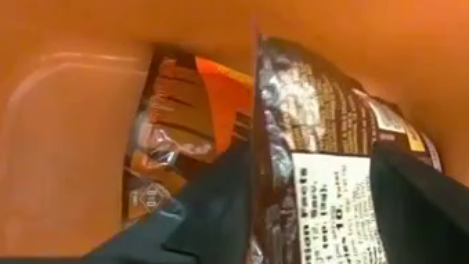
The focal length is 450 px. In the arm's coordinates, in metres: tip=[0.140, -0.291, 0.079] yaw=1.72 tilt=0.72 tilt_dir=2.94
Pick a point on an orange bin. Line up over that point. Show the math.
Orange bin: pixel (18, 22)
Going straight down, the gripper lands at: (246, 192)
Error right in the picture: about -0.087 m
Error up in the picture: about 0.052 m
Picture right, in the arm's axes = (cos(yaw), sin(yaw)) = (cos(1.72), sin(1.72)) = (-0.149, 0.989)
Picture up, in the arm's axes = (-sin(yaw), cos(yaw)) = (-0.989, -0.149)
Move = error right * picture right + error up * picture up = -0.087 * (-0.149, 0.989) + 0.052 * (-0.989, -0.149) = (-0.038, -0.094) m
Target = tip + move = (0.140, -0.291) + (-0.038, -0.094) = (0.102, -0.385) m
Distance to move = sqrt((-0.038)^2 + (-0.094)^2) = 0.101 m
Lined up before the move (within 0.02 m)? 0.101 >= 0.02, so no
